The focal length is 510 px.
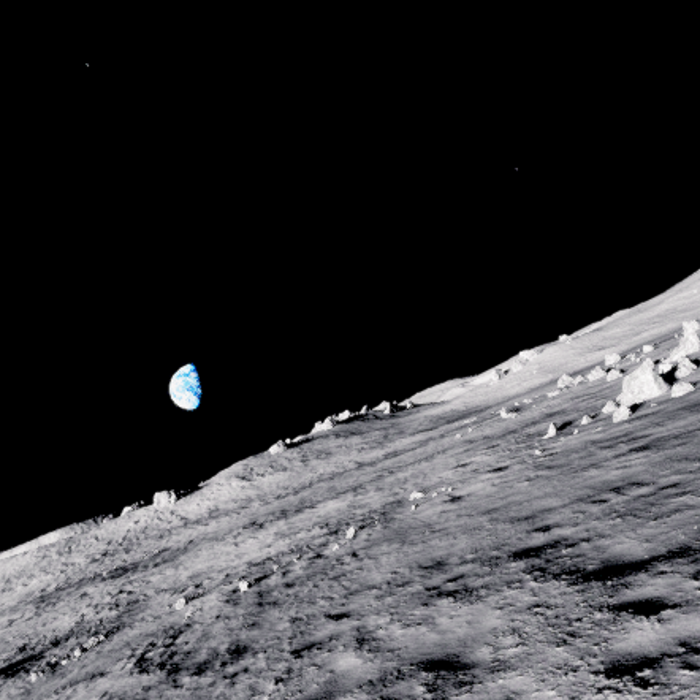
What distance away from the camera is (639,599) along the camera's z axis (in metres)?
5.01

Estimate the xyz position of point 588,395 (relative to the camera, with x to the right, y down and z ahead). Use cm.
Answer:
(1477, 294, 2956)

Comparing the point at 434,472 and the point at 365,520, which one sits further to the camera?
the point at 434,472

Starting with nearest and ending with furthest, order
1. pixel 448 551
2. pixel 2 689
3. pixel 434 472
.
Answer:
pixel 448 551 → pixel 2 689 → pixel 434 472

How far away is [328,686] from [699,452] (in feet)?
26.9

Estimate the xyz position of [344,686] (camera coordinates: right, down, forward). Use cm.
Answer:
(-6, 435, 618)

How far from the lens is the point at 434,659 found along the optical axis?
5787 mm

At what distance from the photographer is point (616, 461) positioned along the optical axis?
11.4m

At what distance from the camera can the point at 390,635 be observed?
7127 millimetres

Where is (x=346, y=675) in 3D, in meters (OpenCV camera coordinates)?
(-0.04, 4.41, 6.48)

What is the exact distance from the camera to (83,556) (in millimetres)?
68702

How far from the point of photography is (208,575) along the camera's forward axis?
2395 centimetres

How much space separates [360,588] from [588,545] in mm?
5133

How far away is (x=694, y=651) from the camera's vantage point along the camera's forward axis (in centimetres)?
381

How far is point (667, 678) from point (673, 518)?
146 inches

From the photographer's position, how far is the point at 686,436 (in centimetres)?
1084

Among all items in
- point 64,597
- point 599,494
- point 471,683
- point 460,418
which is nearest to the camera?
point 471,683

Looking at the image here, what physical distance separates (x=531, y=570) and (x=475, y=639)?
180 centimetres

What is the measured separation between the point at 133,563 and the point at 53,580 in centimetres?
2032

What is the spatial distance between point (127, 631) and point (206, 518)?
154 feet

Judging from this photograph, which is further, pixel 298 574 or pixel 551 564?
pixel 298 574

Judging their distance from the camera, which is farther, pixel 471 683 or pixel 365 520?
pixel 365 520

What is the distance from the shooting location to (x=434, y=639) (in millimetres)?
6349
